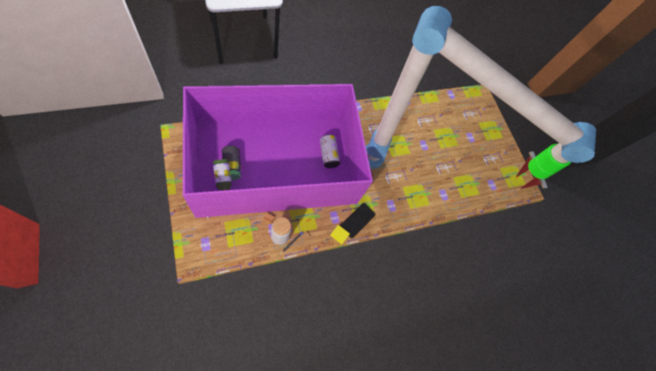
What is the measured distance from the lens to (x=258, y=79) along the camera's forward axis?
244.9 centimetres

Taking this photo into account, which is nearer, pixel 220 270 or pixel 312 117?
pixel 220 270

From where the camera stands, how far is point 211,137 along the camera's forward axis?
1.403 meters

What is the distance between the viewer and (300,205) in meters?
1.313

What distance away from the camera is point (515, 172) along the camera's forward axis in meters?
1.577

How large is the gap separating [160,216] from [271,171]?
958 millimetres

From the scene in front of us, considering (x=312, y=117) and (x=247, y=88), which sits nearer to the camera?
(x=247, y=88)

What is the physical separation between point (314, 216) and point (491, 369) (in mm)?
1430

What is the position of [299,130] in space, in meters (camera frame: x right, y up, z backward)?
(-0.117, 0.229, -1.481)

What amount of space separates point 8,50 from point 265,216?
1.540 metres

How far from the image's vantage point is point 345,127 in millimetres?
1464

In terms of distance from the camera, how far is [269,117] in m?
1.454

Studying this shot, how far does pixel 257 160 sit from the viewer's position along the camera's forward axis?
4.585ft

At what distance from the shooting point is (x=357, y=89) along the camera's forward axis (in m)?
2.555

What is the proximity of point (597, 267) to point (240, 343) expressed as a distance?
2248 mm

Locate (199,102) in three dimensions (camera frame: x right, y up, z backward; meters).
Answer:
(-0.466, 0.303, -1.303)

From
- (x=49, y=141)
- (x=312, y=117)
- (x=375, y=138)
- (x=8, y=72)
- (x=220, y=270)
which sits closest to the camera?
(x=220, y=270)

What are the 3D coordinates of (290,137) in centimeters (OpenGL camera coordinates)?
(-15.3, 19.7, -146.1)

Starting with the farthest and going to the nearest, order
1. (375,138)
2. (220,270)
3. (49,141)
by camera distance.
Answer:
(49,141)
(375,138)
(220,270)

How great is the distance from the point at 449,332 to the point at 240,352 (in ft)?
3.703

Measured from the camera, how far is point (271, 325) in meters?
1.863

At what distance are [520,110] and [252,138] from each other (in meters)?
0.943

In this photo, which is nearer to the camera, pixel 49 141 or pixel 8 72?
pixel 8 72
